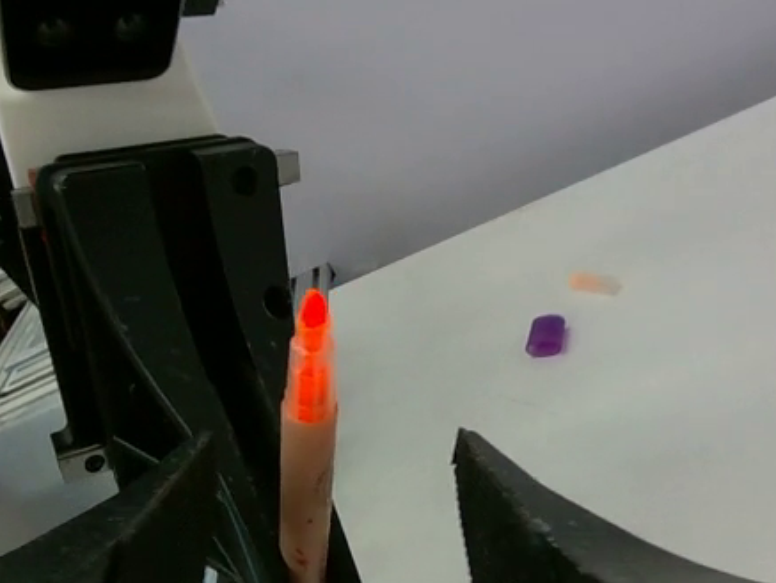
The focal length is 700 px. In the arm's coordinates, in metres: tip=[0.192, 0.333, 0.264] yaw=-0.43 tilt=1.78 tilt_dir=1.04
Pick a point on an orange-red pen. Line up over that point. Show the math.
Orange-red pen: at (309, 388)
Spot straight below the gripper: (335, 450)
Error right in the image ≈ 0.006 m (measured parallel to the ground, though from here the point appears left of the landing spot)
Error up in the image ≈ -0.007 m (measured parallel to the ground, though from here the point appears above the landing spot)
Image right, in the arm's axes = (cos(yaw), sin(yaw)) = (cos(-0.43), sin(-0.43)) = (0.909, -0.417)
Image up, in the arm's axes = (-sin(yaw), cos(yaw)) = (0.417, 0.909)
Move = error right × image right + error up × image up = 0.006 × (0.909, -0.417) + (-0.007) × (0.417, 0.909) = (0.003, -0.009) m
Goal = tip + move = (0.192, 0.333) + (0.003, -0.009) = (0.195, 0.324) m
Length of the move = √(0.003² + (-0.009)²) = 0.009 m
Lined up before the move (within 0.02 m)? 0.009 < 0.02, so yes
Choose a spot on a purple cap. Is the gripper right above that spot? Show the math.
Purple cap: at (547, 333)
Spot straight below the gripper: (335, 450)
Error right in the image ≈ 0.062 m
Error up in the image ≈ 0.318 m
Image right, in the arm's axes = (cos(yaw), sin(yaw)) = (cos(-0.43), sin(-0.43)) = (0.909, -0.417)
Image up, in the arm's axes = (-sin(yaw), cos(yaw)) = (0.417, 0.909)
Move = error right × image right + error up × image up = 0.062 × (0.909, -0.417) + 0.318 × (0.417, 0.909) = (0.189, 0.263) m
Goal = tip + move = (0.192, 0.333) + (0.189, 0.263) = (0.381, 0.596) m
Length of the move = √(0.189² + 0.263²) = 0.324 m
Lined up (within 0.02 m)? 0.324 ≥ 0.02, so no
